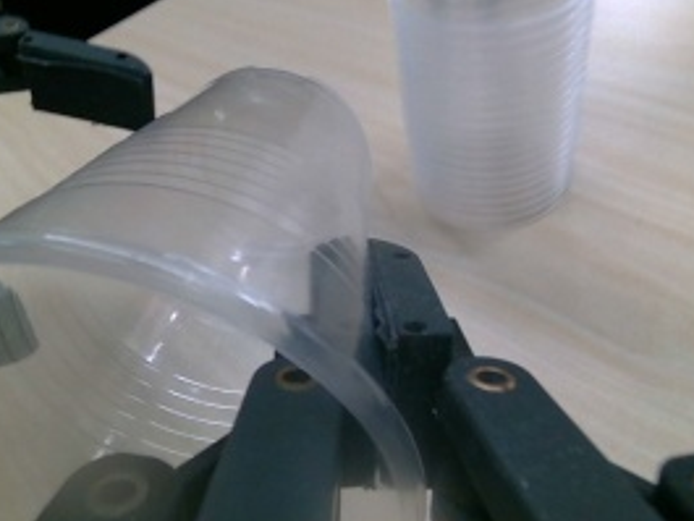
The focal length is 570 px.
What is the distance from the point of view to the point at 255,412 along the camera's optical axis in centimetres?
6.5

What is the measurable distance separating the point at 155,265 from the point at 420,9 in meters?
0.161

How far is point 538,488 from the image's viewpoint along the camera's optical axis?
0.180 feet

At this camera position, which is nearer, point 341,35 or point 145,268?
point 145,268

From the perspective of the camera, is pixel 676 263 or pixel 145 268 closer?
pixel 145 268

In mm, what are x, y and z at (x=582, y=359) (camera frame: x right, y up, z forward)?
(80, -34, 200)

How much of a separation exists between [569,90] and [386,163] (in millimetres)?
101

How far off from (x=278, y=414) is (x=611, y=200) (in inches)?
8.76

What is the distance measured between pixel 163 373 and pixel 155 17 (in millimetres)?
407

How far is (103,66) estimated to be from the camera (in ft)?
0.509

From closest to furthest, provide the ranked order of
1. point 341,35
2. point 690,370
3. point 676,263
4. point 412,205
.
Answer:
point 690,370
point 676,263
point 412,205
point 341,35

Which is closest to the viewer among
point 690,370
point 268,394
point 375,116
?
point 268,394

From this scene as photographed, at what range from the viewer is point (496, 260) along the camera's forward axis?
0.775 ft

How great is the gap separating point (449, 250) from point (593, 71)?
147 millimetres

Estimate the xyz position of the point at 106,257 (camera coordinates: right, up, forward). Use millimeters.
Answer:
(-30, 0, 68)

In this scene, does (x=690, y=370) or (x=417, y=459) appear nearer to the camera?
(x=417, y=459)

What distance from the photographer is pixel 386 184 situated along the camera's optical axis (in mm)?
281

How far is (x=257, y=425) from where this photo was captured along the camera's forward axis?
0.063m

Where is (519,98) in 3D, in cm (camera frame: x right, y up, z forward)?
(6.0, 5.7, 20.3)

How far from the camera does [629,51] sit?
1.040ft

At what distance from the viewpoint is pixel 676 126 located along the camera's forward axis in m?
0.270

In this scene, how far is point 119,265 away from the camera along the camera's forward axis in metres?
0.068

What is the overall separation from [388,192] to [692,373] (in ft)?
0.469
